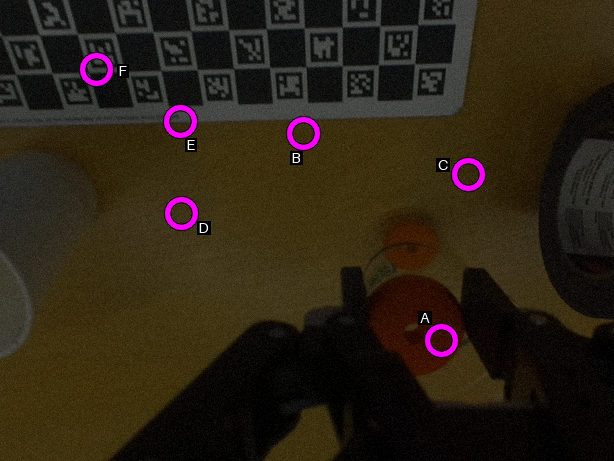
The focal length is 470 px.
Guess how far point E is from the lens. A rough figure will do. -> The camera is 28 centimeters from point E.
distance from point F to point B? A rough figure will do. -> Somewhere around 12 centimeters.
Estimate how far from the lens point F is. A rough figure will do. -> That's 27 centimeters.
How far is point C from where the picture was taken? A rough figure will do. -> Its depth is about 30 centimeters.
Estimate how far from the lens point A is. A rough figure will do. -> Depth: 16 centimeters.
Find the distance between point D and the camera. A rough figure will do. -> Depth: 32 centimeters.
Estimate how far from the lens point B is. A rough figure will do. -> Point B sits about 29 centimeters away.
